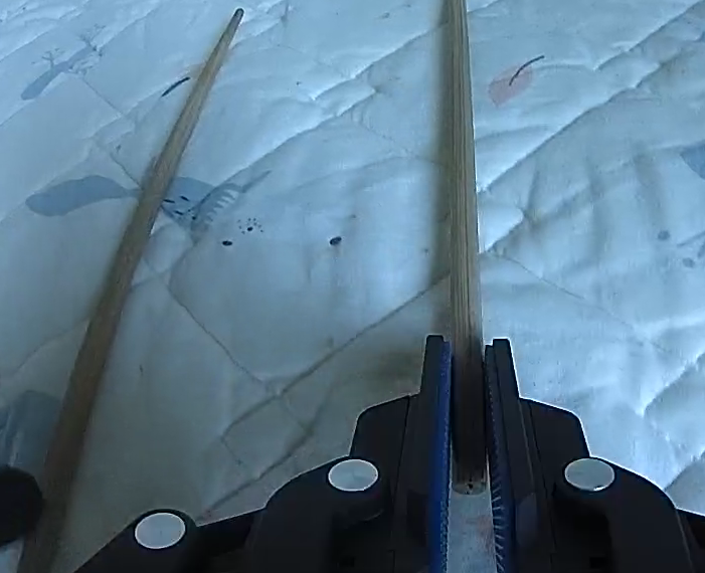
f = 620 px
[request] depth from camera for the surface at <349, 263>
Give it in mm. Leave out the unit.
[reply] 160
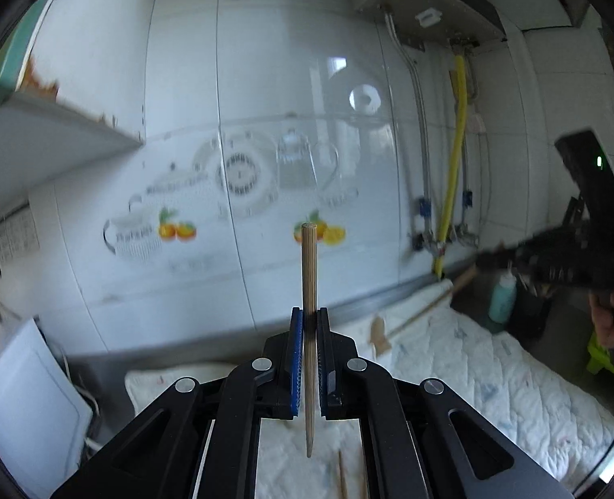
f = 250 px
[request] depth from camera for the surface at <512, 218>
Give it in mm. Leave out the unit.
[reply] 494
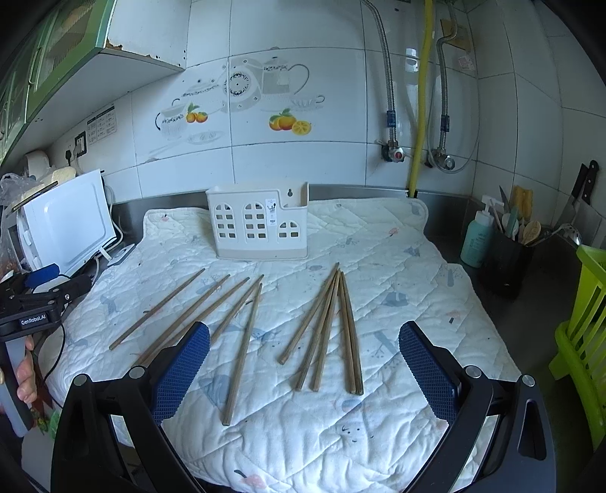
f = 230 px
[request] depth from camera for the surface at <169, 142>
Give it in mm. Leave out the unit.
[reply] 507
